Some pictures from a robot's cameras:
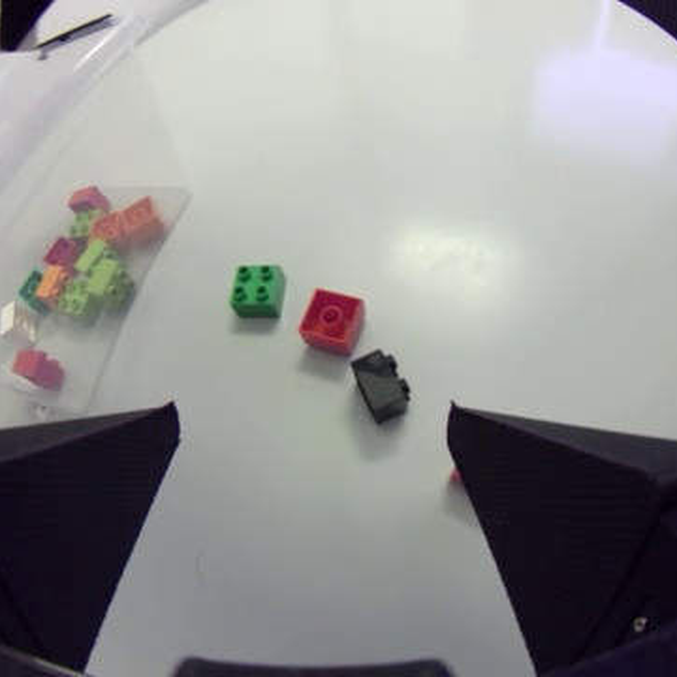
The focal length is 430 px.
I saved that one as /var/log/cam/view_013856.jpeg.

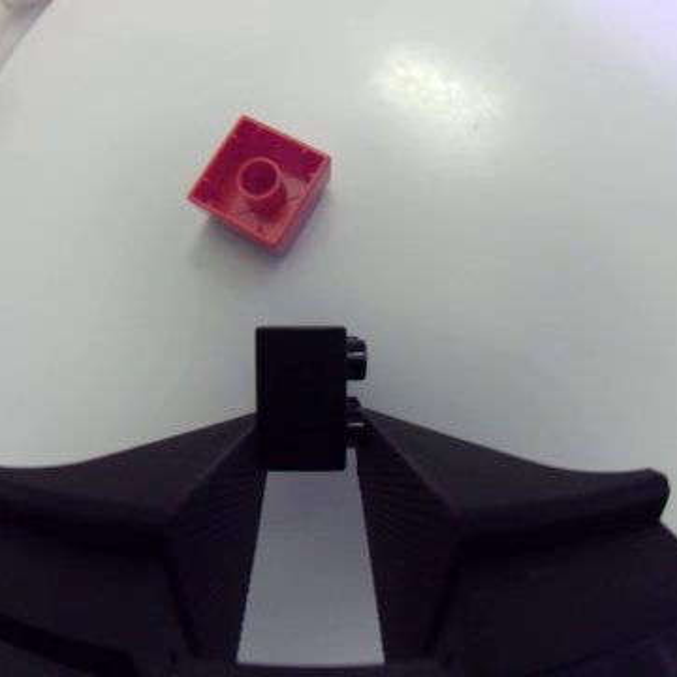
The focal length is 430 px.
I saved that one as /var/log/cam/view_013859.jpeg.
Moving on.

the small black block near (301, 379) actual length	0.033 metres
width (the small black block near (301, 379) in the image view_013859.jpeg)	0.020 metres
